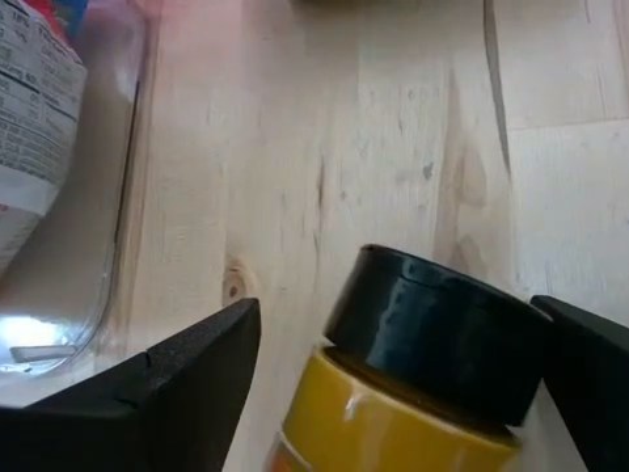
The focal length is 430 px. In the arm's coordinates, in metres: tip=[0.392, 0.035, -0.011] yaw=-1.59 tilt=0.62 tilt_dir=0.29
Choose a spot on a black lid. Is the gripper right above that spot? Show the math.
Black lid: at (440, 334)
Spot straight below the gripper: (398, 314)
Offset right in the image ≈ 0.012 m
Offset up in the image ≈ -0.006 m
Image right, in the arm's axes = (cos(yaw), sin(yaw)) = (cos(-1.59), sin(-1.59)) = (-0.019, -1.000)
Image up, in the arm's axes = (-sin(yaw), cos(yaw)) = (1.000, -0.019)
Move = offset right × image right + offset up × image up = 0.012 × (-0.019, -1.000) + (-0.006) × (1.000, -0.019) = (-0.006, -0.012) m
Goal = tip + move = (0.392, 0.035) + (-0.006, -0.012) = (0.386, 0.023) m
Distance to move = √((-0.006)² + (-0.012)²) = 0.013 m
Lined up (within 0.02 m)? 0.013 < 0.02, so yes
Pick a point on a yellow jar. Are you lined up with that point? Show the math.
Yellow jar: at (368, 426)
Spot straight below the gripper: (398, 314)
Offset right in the image ≈ -0.002 m
Offset up in the image ≈ -0.022 m
Image right, in the arm's axes = (cos(yaw), sin(yaw)) = (cos(-1.59), sin(-1.59)) = (-0.019, -1.000)
Image up, in the arm's axes = (-sin(yaw), cos(yaw)) = (1.000, -0.019)
Move = offset right × image right + offset up × image up = -0.002 × (-0.019, -1.000) + (-0.022) × (1.000, -0.019) = (-0.022, 0.002) m
Goal = tip + move = (0.392, 0.035) + (-0.022, 0.002) = (0.370, 0.037) m
Distance to move = √((-0.022)² + 0.002²) = 0.022 m
Lined up (within 0.02 m)? 0.022 ≥ 0.02, so no
